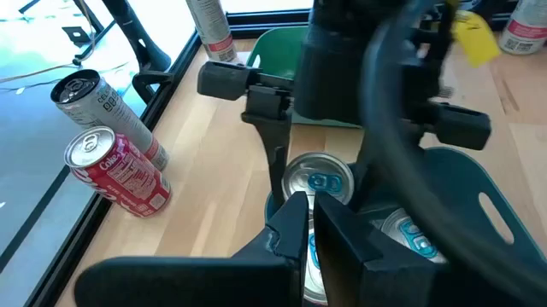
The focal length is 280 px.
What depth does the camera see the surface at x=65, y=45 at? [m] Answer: 2.591 meters from the camera.
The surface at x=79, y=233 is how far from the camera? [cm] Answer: Approximately 35.5 centimeters.
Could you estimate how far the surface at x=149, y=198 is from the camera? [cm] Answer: About 34.3 centimeters.
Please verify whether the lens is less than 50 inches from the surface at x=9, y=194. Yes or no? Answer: no
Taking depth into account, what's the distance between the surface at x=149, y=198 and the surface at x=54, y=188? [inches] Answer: About 66.0 inches apart.
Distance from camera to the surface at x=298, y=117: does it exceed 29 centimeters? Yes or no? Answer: yes
